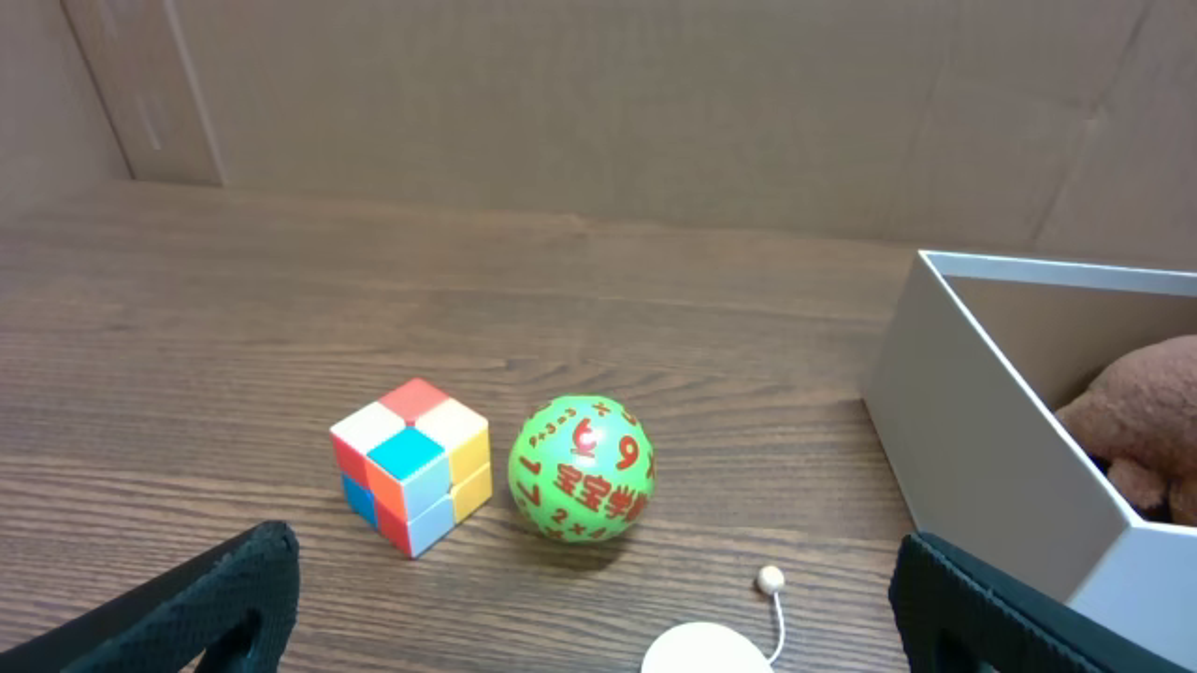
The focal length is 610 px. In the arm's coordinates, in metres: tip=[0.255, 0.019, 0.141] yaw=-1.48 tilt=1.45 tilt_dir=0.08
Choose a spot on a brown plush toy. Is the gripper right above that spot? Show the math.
Brown plush toy: pixel (1128, 419)
Going straight down, the gripper lands: below the picture
Error right in the picture ≈ 0.275 m
Error up in the picture ≈ 0.170 m
Picture right, in the arm's axes = (cos(yaw), sin(yaw)) = (cos(-1.48), sin(-1.48)) = (0.091, -0.996)
Picture up, in the arm's axes = (-sin(yaw), cos(yaw)) = (0.996, 0.091)
Move = error right × picture right + error up × picture up = 0.275 × (0.091, -0.996) + 0.170 × (0.996, 0.091) = (0.194, -0.258) m
Goal = tip + move = (0.255, 0.019) + (0.194, -0.258) = (0.449, -0.239) m
Distance to move = √(0.194² + (-0.258)²) = 0.323 m
Lined up (within 0.02 m)? 0.323 ≥ 0.02, so no
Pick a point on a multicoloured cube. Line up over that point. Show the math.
Multicoloured cube: pixel (414, 440)
Going straight down, the gripper lands: below the picture
Error right in the picture ≈ -0.073 m
Error up in the picture ≈ 0.132 m
Picture right, in the arm's axes = (cos(yaw), sin(yaw)) = (cos(-1.48), sin(-1.48)) = (0.091, -0.996)
Picture up, in the arm's axes = (-sin(yaw), cos(yaw)) = (0.996, 0.091)
Move = error right × picture right + error up × picture up = -0.073 × (0.091, -0.996) + 0.132 × (0.996, 0.091) = (0.125, 0.085) m
Goal = tip + move = (0.255, 0.019) + (0.125, 0.085) = (0.380, 0.104) m
Distance to move = √(0.125² + 0.085²) = 0.151 m
Lined up before moving (within 0.02 m)? 0.151 ≥ 0.02, so no
